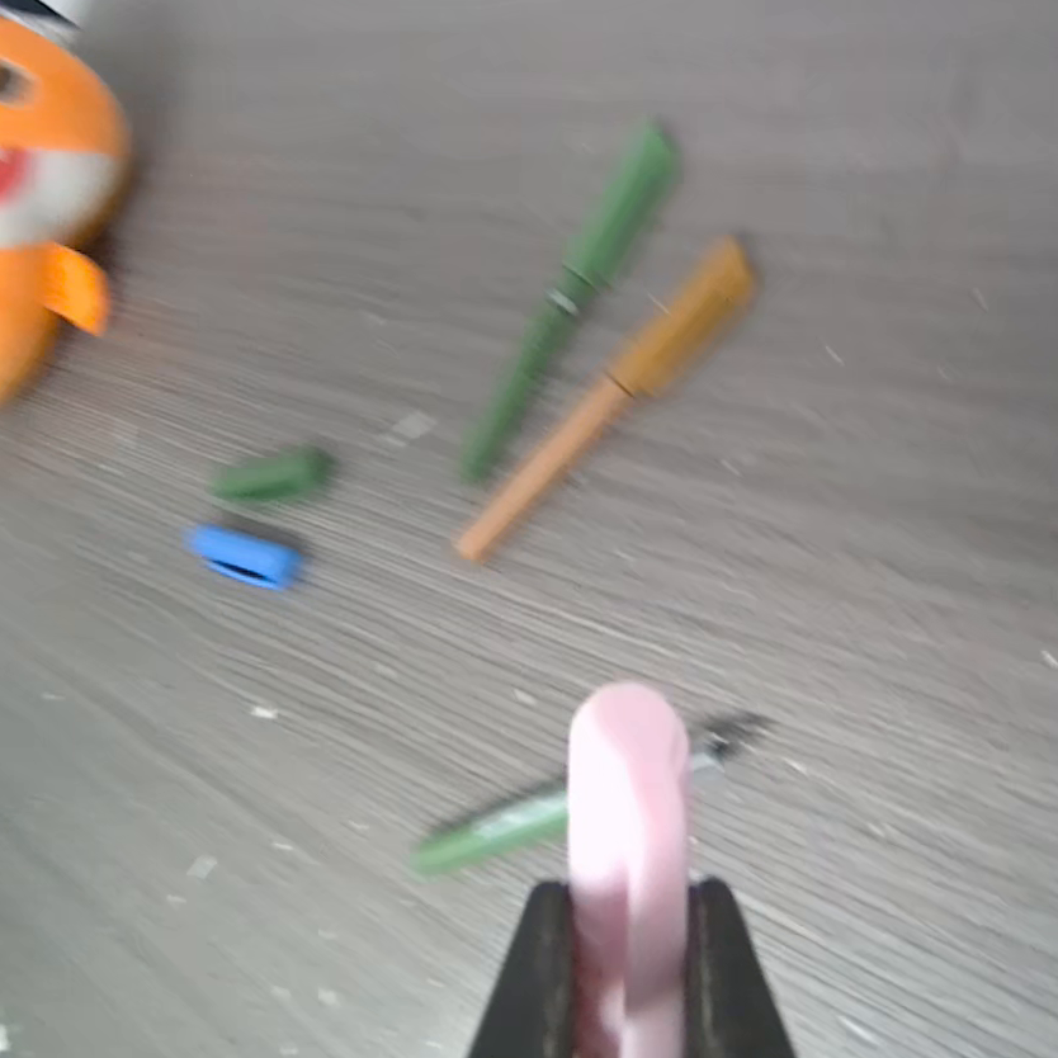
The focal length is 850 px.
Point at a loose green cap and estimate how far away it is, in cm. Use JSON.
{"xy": [270, 475], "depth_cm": 35.5}
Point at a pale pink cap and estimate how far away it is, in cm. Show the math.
Position in the image: (627, 813)
Endpoints: (577, 935), (685, 936)
Size in the image = √((685 - 577)² + (936 - 935)²) = 108 px
Actual size ≈ 1.0 cm
Depth = focal length · actual size / size in the image = 850 · 1.0 / 108 = 7.9 cm
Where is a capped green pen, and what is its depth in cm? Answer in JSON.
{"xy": [574, 298], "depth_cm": 31.0}
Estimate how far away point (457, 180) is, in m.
0.37
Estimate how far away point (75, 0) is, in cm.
64.3
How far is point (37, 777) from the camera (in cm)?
38.7
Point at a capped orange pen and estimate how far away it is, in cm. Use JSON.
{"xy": [613, 390], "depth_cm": 28.7}
